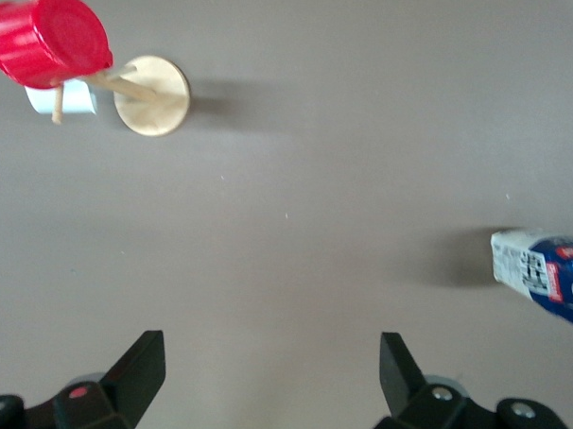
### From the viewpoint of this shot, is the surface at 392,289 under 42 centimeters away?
No

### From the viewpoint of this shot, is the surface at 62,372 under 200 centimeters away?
Yes

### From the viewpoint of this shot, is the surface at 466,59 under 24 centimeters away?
No

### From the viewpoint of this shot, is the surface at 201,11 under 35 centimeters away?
No

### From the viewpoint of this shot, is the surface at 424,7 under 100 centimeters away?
Yes

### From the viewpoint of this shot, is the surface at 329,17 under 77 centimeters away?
Yes

